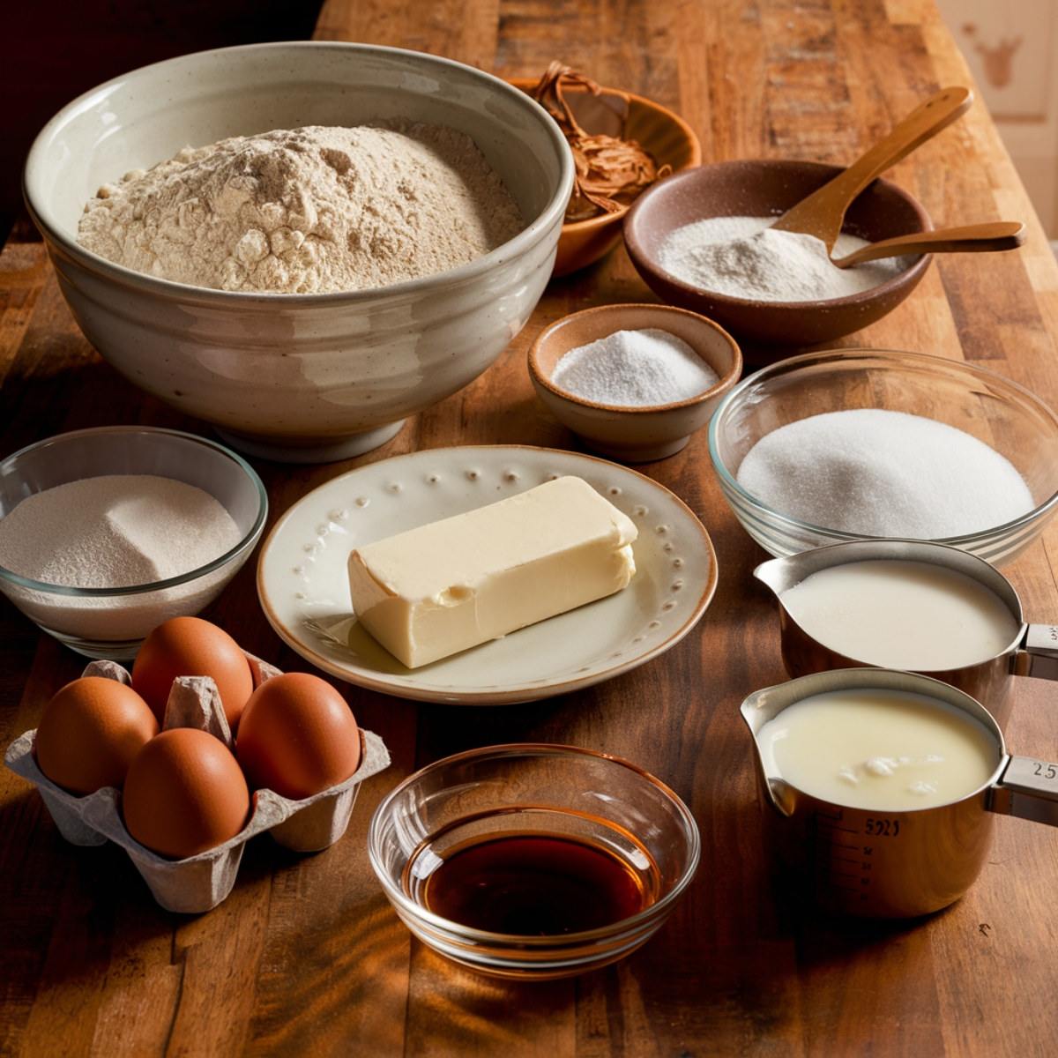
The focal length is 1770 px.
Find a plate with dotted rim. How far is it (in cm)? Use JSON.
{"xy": [520, 651], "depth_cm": 73.0}
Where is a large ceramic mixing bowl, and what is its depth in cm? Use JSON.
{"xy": [300, 338], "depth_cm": 75.3}
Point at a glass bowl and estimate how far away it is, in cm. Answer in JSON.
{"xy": [545, 815], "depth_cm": 65.9}
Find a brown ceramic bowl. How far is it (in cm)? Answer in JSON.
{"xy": [771, 201], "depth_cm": 101.0}
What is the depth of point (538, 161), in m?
0.863
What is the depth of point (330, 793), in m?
0.640
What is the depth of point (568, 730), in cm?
71.7
